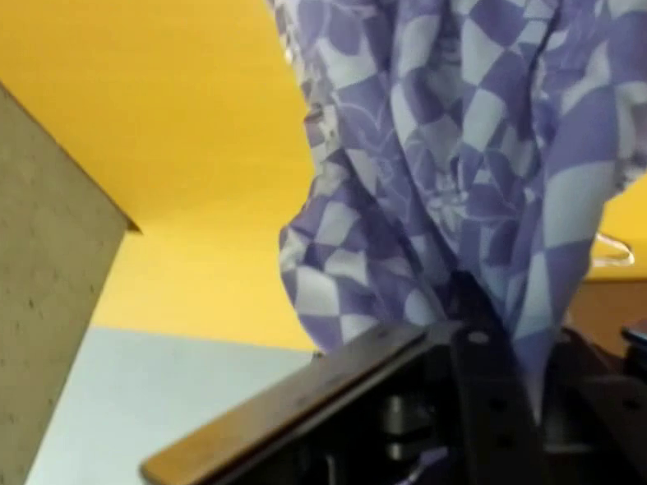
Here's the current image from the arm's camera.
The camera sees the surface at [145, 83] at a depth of 20.5 inches.
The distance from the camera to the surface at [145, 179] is 26.6 inches.
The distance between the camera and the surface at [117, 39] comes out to 18.9 inches.
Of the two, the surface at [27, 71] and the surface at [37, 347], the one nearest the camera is the surface at [27, 71].
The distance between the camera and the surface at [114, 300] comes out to 43.4 inches.
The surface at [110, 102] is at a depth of 21.9 inches.
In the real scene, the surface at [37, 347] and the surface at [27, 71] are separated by 10.6 inches, point to point.
